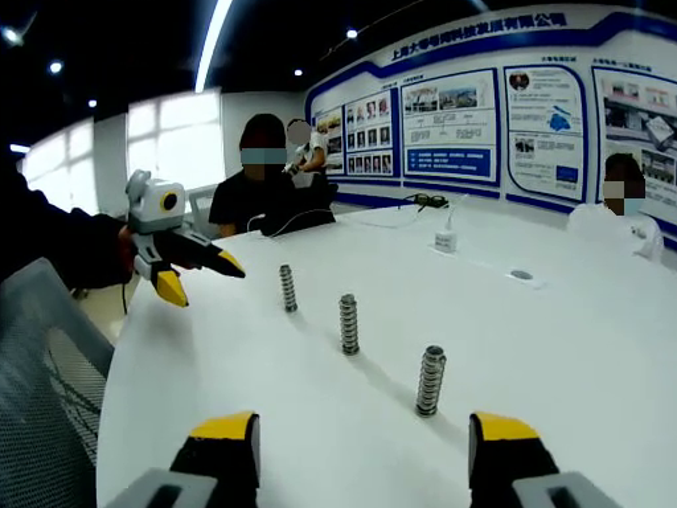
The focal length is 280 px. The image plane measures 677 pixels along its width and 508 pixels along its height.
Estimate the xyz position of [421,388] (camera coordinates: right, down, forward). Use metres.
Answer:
(0.055, 0.090, 0.166)

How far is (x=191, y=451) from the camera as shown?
0.213ft

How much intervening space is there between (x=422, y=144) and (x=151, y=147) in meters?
3.961

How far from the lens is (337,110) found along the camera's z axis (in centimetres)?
377.6

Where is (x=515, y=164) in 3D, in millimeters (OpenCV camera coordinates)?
(1362, -754, 1808)

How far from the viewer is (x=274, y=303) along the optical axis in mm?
360

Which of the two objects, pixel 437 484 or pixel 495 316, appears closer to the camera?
pixel 437 484

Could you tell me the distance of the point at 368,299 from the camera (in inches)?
13.84

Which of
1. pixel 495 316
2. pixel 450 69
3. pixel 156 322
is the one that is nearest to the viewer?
pixel 495 316

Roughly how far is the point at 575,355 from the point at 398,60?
3321 mm

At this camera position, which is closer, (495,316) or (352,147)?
(495,316)

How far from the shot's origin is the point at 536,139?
1.581 metres

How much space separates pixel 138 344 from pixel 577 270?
2.401 ft

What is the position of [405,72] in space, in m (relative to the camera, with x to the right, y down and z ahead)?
(0.661, -2.018, 2.521)

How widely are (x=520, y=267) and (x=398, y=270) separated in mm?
227

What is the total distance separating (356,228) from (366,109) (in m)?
3.059

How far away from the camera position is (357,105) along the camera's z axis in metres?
3.354

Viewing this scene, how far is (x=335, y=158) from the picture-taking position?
13.389ft

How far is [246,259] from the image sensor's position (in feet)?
1.831

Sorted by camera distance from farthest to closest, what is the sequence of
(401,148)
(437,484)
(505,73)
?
(401,148) → (505,73) → (437,484)

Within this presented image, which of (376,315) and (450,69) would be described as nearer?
(376,315)

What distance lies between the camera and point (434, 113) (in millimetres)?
2367

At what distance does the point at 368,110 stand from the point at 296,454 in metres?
3.656
